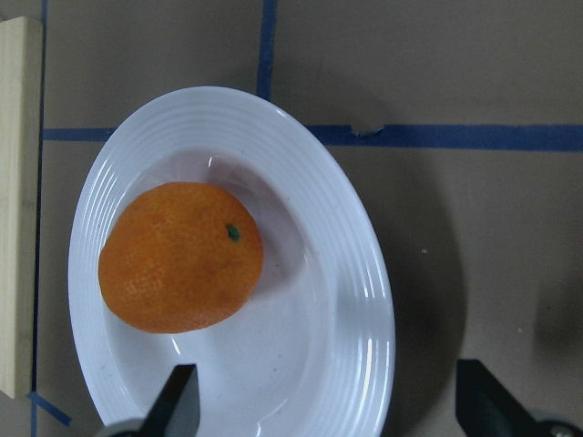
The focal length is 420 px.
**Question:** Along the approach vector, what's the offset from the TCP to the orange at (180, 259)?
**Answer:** approximately 1.8 centimeters

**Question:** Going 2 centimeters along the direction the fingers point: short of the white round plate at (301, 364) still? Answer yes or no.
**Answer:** yes

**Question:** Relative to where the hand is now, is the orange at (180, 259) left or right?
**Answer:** left

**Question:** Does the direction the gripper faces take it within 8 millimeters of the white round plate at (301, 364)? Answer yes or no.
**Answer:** no

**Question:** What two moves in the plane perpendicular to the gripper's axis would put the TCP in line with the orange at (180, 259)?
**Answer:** left: 5.8 centimeters / up: 3.9 centimeters

